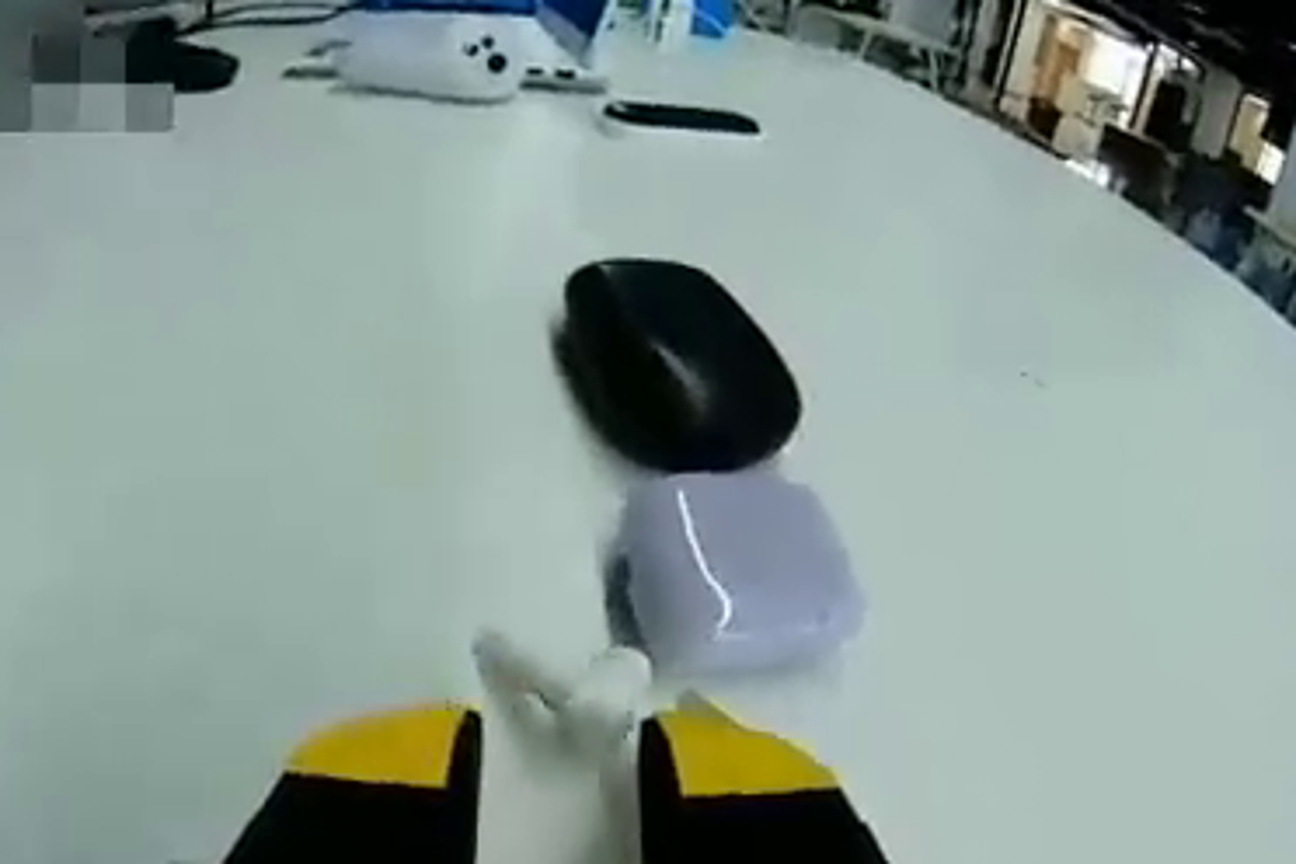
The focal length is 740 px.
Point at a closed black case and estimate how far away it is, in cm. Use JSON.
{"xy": [677, 353], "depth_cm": 19.6}
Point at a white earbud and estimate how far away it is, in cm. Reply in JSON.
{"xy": [587, 705], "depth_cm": 12.1}
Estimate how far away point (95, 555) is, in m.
0.138
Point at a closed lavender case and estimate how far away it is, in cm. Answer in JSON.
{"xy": [736, 559], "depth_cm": 14.1}
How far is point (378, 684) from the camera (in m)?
0.128
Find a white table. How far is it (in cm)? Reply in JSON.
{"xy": [182, 562], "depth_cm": 14.2}
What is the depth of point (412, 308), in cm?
24.6
